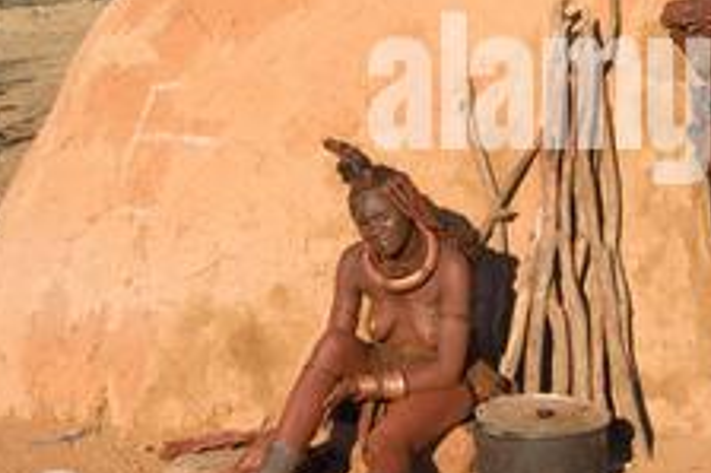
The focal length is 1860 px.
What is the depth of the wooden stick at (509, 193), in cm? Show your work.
Endpoints: (530, 147), (487, 243)
Actual size: about 33.9 cm
Size in the image = sqrt((530 - 487)^2 + (243 - 147)^2) = 105 px
Depth = focal length * actual size / size in the image = 1860 * 33.9 / 105 = 600.5 cm
